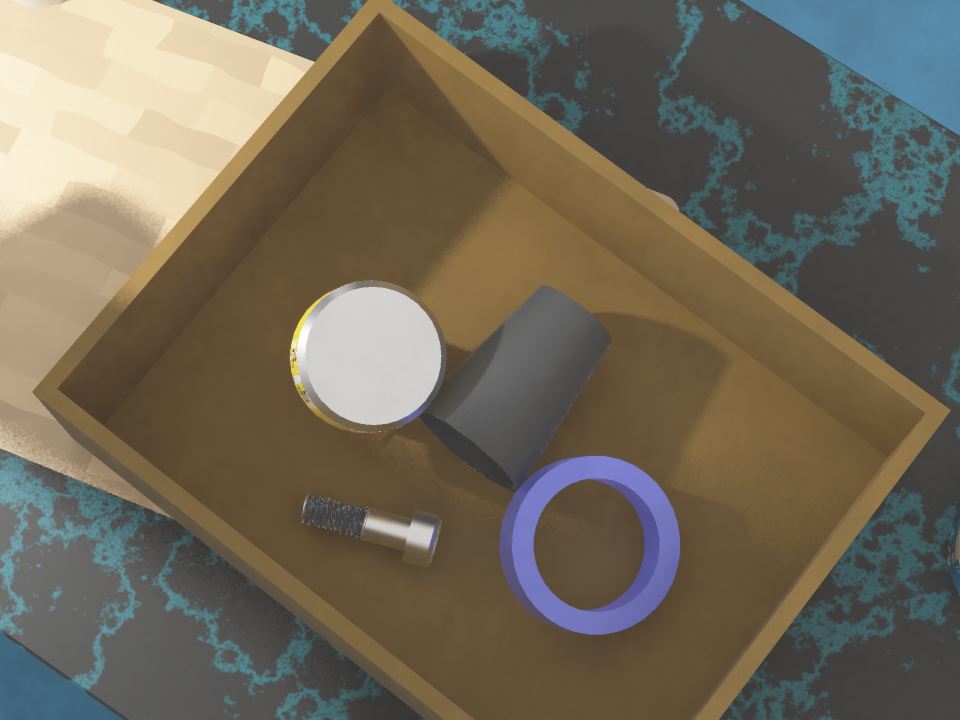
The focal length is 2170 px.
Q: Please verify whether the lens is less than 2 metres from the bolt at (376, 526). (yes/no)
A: yes
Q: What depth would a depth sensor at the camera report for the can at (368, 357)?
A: about 1.21 metres
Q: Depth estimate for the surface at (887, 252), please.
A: about 1.33 metres
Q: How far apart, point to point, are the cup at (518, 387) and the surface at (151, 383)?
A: about 0.23 metres
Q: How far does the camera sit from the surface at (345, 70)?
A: about 1.25 metres
